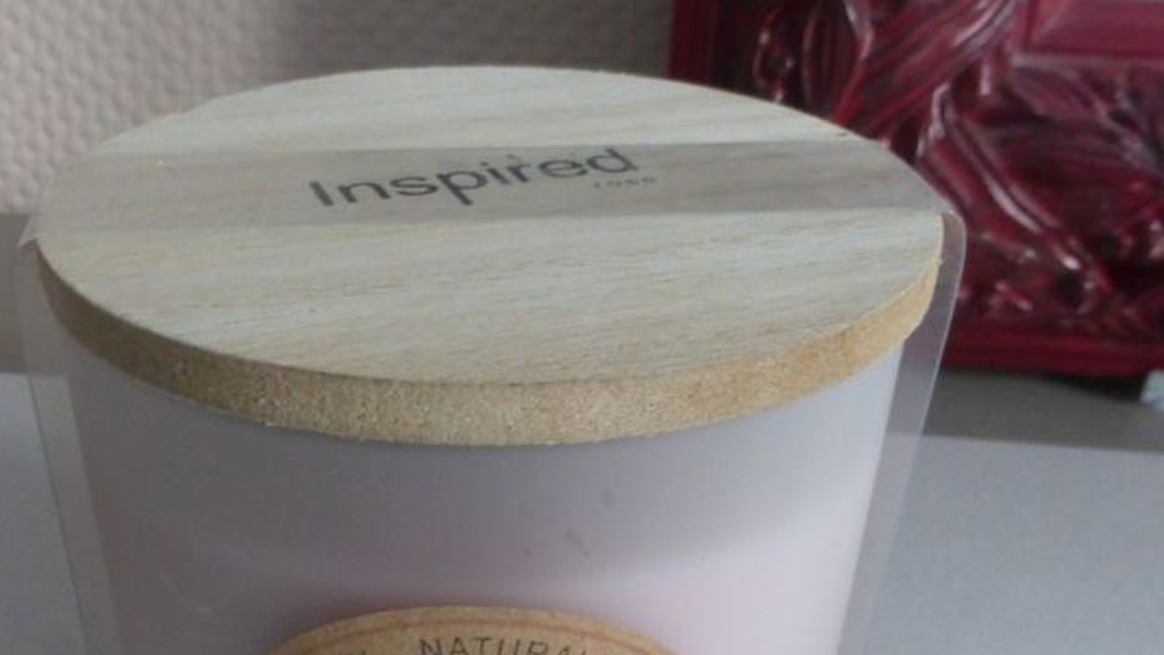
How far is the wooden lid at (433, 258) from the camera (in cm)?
12.8
